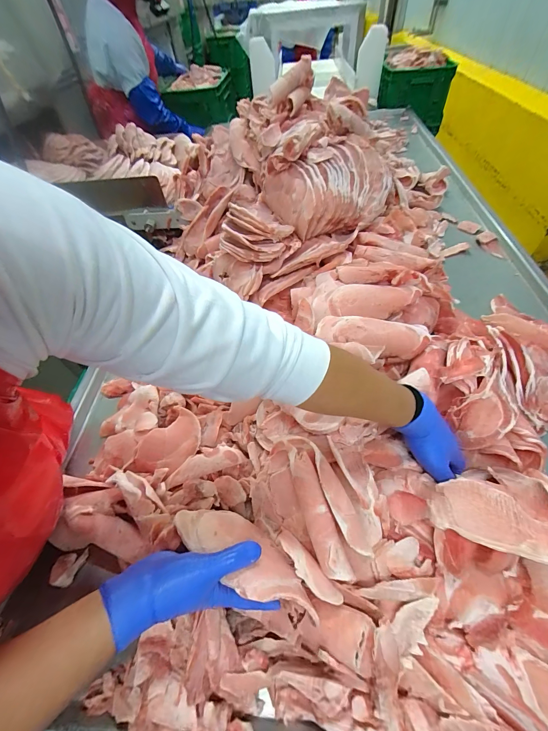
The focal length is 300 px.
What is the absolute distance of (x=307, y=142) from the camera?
2.231ft

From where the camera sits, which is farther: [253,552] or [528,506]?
[528,506]

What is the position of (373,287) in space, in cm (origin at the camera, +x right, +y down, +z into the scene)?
(20.1, -15.7, 61.4)

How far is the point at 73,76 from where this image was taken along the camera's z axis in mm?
1182

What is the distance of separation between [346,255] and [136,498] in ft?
2.048

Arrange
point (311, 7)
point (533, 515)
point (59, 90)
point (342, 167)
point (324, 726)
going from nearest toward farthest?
point (324, 726)
point (533, 515)
point (342, 167)
point (59, 90)
point (311, 7)

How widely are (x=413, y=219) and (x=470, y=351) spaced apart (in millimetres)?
378

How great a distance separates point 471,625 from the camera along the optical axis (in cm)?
37.6

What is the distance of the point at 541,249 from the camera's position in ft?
6.454

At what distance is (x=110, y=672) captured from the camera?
0.413 metres

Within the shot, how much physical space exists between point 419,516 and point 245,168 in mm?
968

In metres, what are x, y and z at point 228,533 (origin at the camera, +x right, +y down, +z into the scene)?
(-0.061, 0.223, 0.403)

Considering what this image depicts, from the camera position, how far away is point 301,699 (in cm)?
37.6

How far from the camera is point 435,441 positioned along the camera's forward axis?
0.433 m

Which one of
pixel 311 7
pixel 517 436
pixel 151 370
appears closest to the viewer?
pixel 151 370

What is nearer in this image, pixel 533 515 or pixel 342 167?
pixel 533 515

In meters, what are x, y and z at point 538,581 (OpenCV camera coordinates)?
(0.336, 0.274, 0.387)

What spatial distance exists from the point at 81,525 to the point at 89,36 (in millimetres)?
2398

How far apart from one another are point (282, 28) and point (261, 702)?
2922mm

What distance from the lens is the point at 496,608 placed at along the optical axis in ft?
1.240

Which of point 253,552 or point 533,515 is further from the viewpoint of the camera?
point 533,515

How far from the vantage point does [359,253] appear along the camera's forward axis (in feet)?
2.193

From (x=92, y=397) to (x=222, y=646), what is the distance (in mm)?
550
